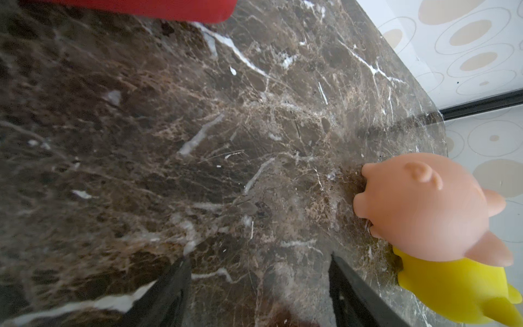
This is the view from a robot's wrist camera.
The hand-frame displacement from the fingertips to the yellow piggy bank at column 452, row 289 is 23.7 cm to the right, 14.1 cm down and 7.1 cm forward.
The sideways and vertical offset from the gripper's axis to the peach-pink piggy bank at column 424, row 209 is 15.7 cm to the right and 2.6 cm down.
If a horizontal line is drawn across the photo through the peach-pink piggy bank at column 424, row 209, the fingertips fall below it.
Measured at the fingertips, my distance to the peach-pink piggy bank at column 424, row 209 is 17.5 cm.
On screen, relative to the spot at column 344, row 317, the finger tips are higher.
